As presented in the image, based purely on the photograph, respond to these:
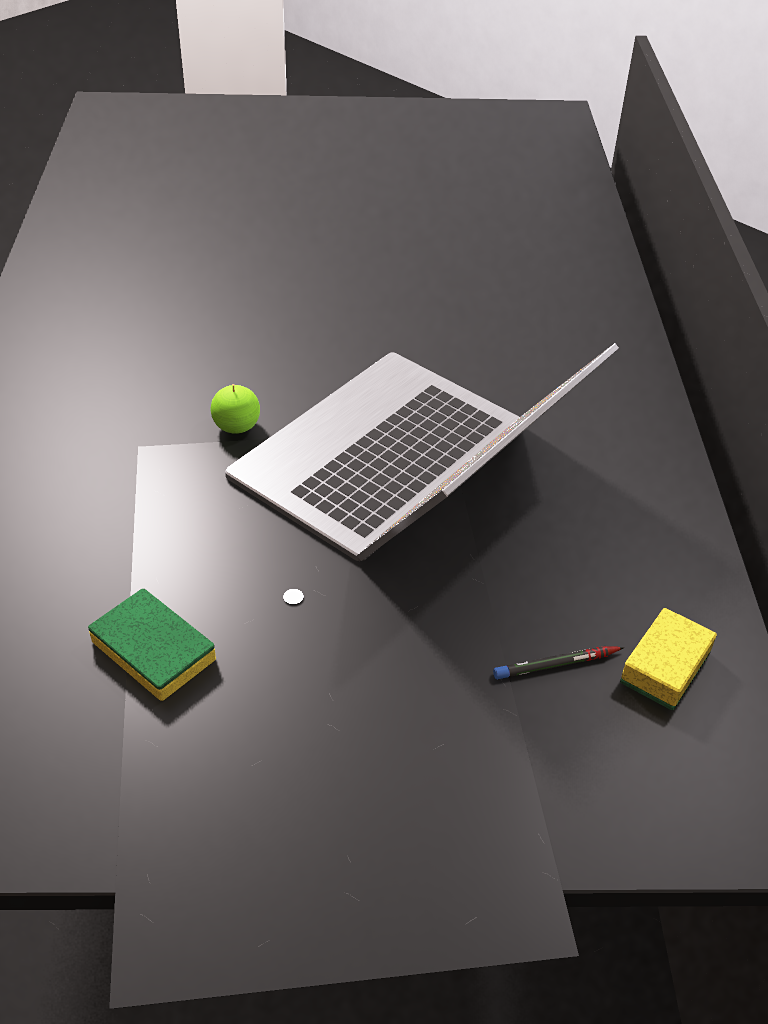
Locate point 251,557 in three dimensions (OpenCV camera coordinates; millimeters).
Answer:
(-145, 50, 1213)

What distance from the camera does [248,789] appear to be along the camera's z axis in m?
1.009

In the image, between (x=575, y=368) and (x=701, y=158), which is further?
(x=701, y=158)

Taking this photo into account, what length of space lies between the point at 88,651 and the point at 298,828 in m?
0.294

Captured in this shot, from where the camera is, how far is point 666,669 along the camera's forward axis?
107.9cm

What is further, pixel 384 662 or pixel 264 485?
pixel 264 485

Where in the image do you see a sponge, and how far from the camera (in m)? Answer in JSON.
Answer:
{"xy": [152, 643], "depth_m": 1.094}

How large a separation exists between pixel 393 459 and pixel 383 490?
55mm

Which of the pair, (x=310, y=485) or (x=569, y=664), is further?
(x=310, y=485)

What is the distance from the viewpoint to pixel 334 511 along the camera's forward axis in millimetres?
1249

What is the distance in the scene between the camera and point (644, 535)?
49.38 inches

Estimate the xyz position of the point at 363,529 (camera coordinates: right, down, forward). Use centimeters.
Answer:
(-2.3, 1.9, 123.0)

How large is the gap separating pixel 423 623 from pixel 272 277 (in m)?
0.676

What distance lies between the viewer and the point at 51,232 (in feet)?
5.517

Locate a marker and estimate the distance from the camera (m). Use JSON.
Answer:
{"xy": [554, 661], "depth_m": 1.109}

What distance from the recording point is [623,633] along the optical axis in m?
1.152

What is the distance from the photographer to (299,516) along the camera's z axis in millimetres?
1243

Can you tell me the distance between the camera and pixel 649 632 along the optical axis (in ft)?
3.645

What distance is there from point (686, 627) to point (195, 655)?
1.607 feet
